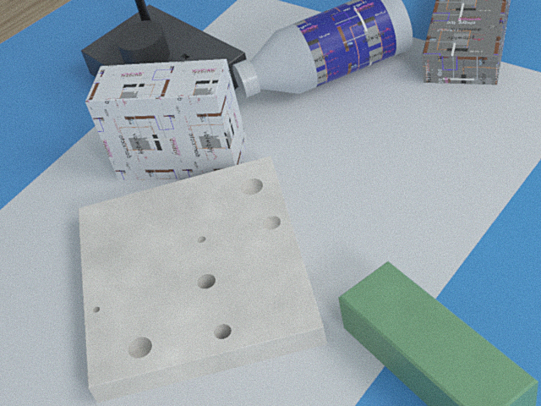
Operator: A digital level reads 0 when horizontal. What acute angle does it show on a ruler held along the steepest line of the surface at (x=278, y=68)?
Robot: About 61 deg.
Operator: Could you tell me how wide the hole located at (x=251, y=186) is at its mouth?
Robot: About 17 mm.
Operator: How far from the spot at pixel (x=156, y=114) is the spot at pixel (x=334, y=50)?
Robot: About 165 mm.
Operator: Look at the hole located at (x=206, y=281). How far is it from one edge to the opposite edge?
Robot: About 13 mm.
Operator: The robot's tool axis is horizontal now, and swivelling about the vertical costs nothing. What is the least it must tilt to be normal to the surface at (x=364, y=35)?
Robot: About 31 deg.
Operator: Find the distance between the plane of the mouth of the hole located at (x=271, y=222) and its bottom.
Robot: About 6 mm.
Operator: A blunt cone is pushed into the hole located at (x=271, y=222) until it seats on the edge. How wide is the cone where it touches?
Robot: About 13 mm.
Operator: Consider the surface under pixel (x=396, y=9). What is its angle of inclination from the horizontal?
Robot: About 37 deg.
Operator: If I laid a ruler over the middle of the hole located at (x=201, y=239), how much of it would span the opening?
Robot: About 6 mm.
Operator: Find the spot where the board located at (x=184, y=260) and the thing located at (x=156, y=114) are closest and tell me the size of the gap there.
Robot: About 4 mm.
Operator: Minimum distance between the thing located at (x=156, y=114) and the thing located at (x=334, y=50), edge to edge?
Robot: About 32 mm.
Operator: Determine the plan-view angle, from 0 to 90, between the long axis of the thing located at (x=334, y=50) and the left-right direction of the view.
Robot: About 22 deg.
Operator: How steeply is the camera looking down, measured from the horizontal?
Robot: About 46 deg.
